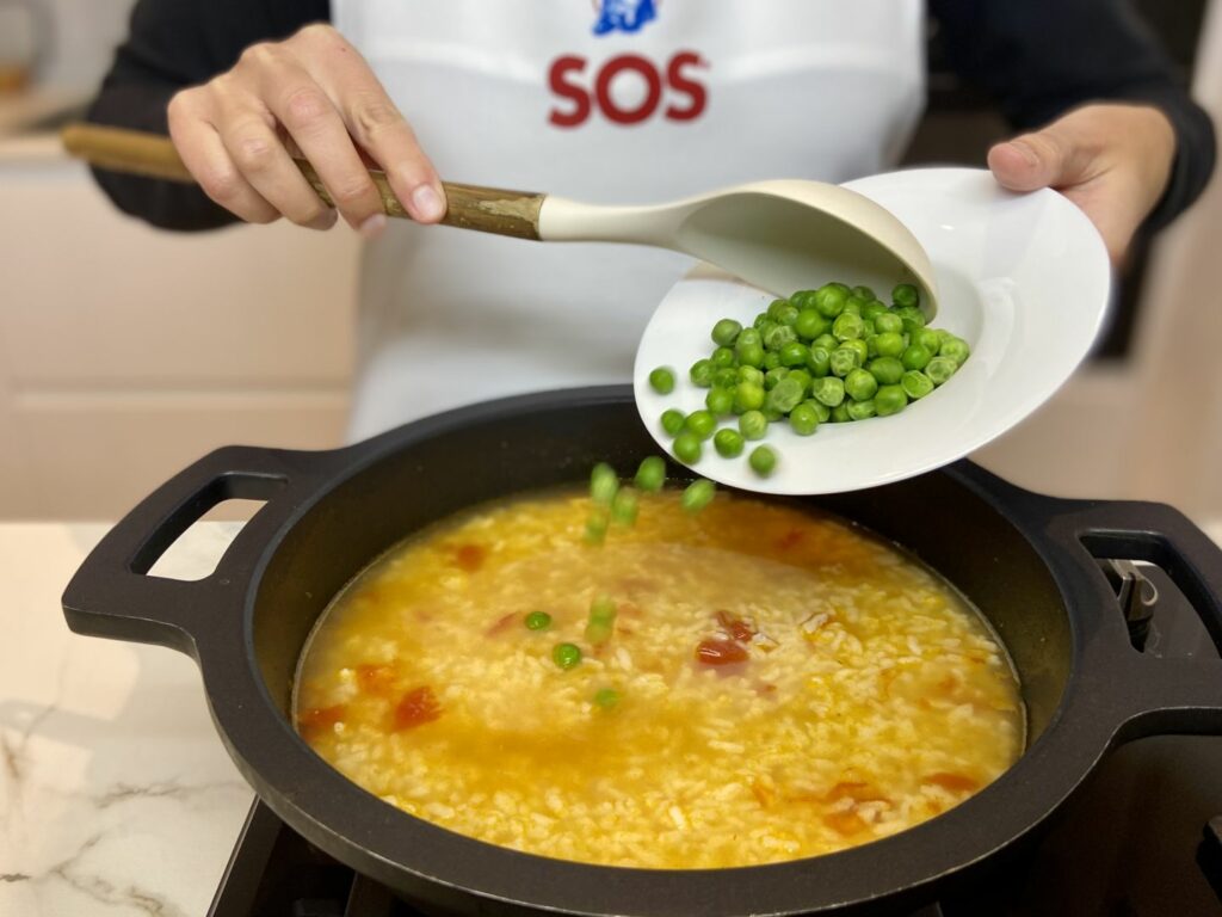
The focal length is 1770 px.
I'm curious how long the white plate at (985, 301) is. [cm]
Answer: It measures roughly 16.9 centimeters.
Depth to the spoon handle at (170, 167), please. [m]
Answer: The camera is 0.700 meters from the spoon handle at (170, 167).
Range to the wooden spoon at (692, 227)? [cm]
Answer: Roughly 65.2 centimeters.
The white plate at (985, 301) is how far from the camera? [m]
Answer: Roughly 0.631 meters.
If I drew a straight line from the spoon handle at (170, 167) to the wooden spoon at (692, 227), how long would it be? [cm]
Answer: About 21.1 centimeters.
